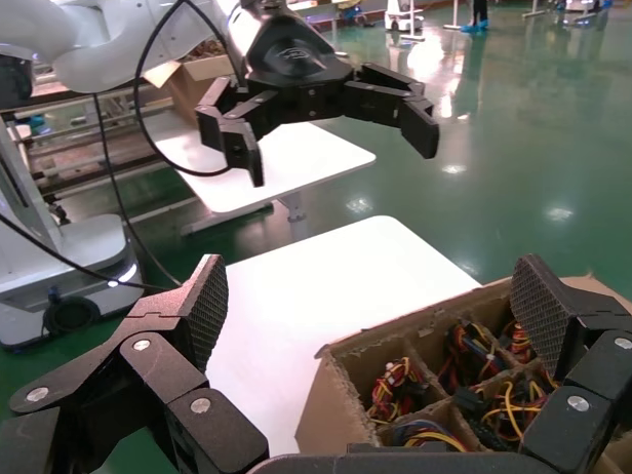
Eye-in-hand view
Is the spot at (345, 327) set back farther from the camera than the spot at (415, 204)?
no
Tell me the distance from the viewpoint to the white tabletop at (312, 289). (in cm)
99.4cm
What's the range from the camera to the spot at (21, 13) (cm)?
48.2cm
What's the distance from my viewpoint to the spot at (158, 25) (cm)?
51.1cm
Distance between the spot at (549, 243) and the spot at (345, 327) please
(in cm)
157.4cm
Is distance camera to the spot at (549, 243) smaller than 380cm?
yes
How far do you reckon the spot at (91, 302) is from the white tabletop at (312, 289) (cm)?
135.2cm
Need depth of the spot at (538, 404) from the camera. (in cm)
37.9cm
